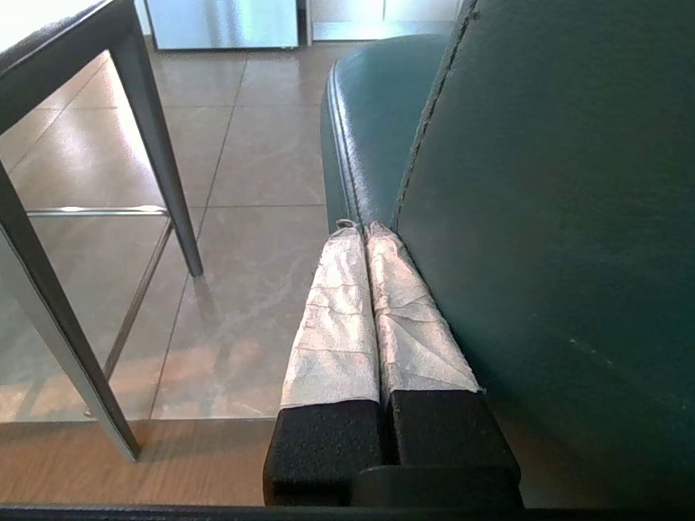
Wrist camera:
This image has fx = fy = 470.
Question: Depth estimate for the spot at (x=45, y=45), please. Use centimetres.
Answer: 48.5 cm

Question: At what distance from the camera does the spot at (x=242, y=33) appear (centimetres)?
Answer: 202.1 cm

Question: Which would the camera see as farther away: the spot at (x=140, y=391) or the spot at (x=279, y=227)?
Answer: the spot at (x=279, y=227)

